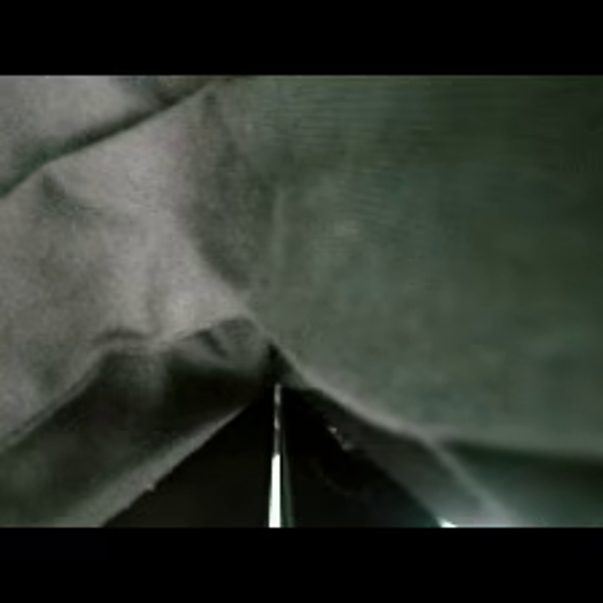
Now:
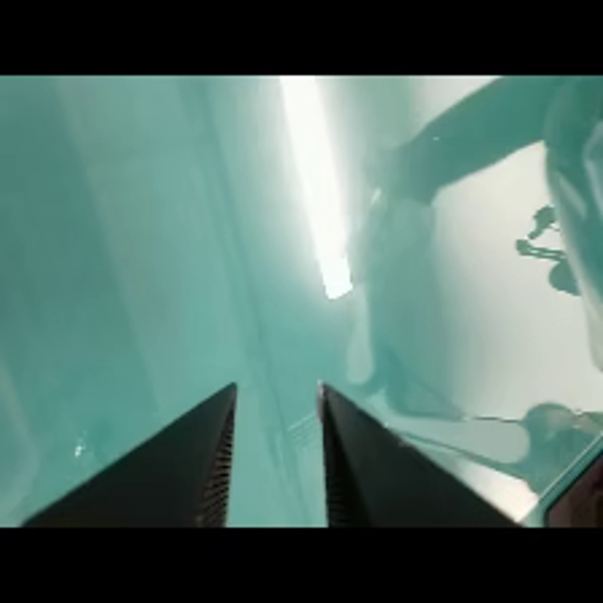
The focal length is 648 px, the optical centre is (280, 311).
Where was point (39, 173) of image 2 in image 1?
out of view
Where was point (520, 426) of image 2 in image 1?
out of view
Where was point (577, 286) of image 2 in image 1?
out of view
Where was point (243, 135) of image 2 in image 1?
out of view
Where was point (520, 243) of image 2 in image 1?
out of view
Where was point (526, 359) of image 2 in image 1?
out of view
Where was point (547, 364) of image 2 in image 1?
out of view
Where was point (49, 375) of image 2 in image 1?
out of view
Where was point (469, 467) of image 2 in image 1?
out of view
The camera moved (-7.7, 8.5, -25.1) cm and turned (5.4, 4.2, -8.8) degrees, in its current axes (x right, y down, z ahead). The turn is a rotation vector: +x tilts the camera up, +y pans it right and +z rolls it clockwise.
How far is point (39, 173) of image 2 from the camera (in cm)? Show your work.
Same point in image 1: out of view, so can't triangulate
Estimated depth ≈ 32.2 cm
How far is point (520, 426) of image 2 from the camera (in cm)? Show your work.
Same point in image 1: out of view, so can't triangulate
Estimated depth ≈ 63.6 cm
